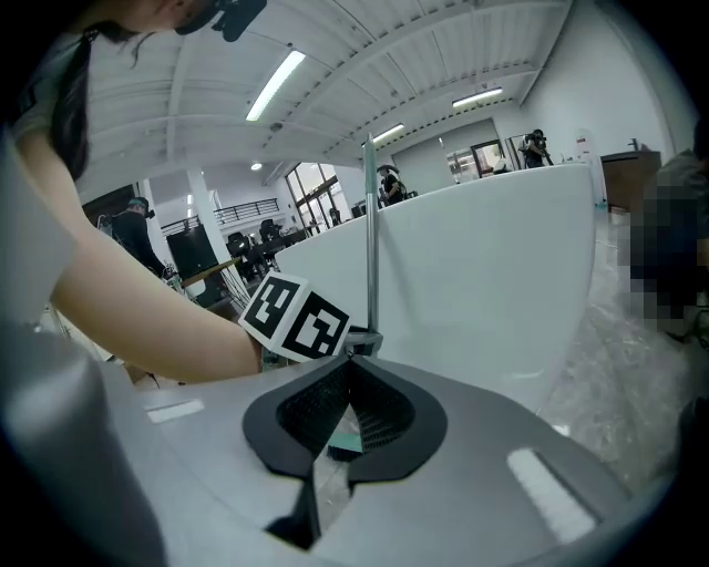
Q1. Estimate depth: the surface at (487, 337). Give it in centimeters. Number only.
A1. 23.9

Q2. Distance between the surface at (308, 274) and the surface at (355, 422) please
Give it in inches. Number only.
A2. 19.6

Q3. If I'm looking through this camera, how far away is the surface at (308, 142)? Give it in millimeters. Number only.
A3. 3138

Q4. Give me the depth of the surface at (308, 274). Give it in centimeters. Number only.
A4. 43.2

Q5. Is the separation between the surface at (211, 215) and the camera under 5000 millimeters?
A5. yes

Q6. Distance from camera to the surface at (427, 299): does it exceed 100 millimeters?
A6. yes

